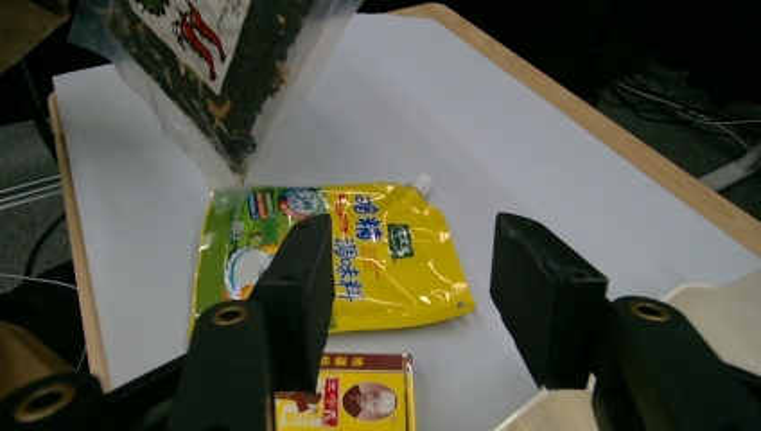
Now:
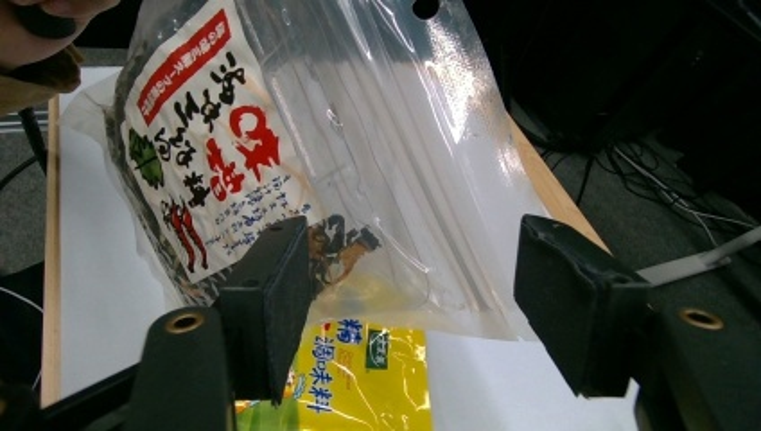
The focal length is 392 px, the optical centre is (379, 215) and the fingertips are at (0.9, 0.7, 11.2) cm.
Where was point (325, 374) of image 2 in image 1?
[352, 269]
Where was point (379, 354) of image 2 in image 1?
[403, 245]
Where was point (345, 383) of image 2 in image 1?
[374, 274]
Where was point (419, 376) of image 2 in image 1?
[448, 257]
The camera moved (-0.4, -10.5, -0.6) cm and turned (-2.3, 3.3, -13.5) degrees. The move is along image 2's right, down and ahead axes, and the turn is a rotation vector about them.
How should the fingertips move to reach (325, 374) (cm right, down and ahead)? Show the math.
Match in image 1: (352, 269)
Lens distortion: small
With the camera's turn undone = (352, 269) rotated by (2.3, -3.3, 13.5) degrees = (319, 243)
Disparity in y = 243 - 374 = -131 px
Pixels from centre = 243 - 215 = 28 px
Depth = (focal length * move down - pixels from centre * move ahead) / disparity = (392 * (-10.5) - 28 * (-0.6)) / (-131) = (-4116 - (-16.8)) / (-131) = -4099.2 / (-131) = 31.3 cm
Right of the camera = (x - centre x) * depth / focal length = (325 - 379) * 31.3 / 392 = -4.3 cm
Down from the camera = (y - centre y) * depth / focal length = (374 - 215) * 31.3 / 392 = 12.7 cm
Offset = (right, down, depth) - fingertips = (-4.3, 12.7, 31.3) - (0.9, 0.7, 11.2) = (-5.2, 12.0, 20.1) cm
Would the fingertips close on that exact spot? no
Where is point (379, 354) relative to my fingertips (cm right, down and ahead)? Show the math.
Match in image 1: (403, 245)
Lens distortion: small
With the camera's turn undone = (403, 245) rotated by (2.3, -3.3, 13.5) degrees = (375, 231)
Disparity in y = 231 - 354 = -123 px
Pixels from centre = 231 - 215 = 16 px
Depth = (focal length * move down - pixels from centre * move ahead) / disparity = (392 * (-10.5) - 16 * (-0.6)) / (-123) = (-4116 - (-9.6)) / (-123) = -4106.4 / (-123) = 33.4 cm
Right of the camera = (x - centre x) * depth / focal length = (379 - 379) * 33.4 / 392 = 0.0 cm
Down from the camera = (y - centre y) * depth / focal length = (354 - 215) * 33.4 / 392 = 11.8 cm
Offset = (right, down, depth) - fingertips = (0.0, 11.8, 33.4) - (0.9, 0.7, 11.2) = (-0.9, 11.1, 22.2) cm
Would the fingertips close on that exact spot? no
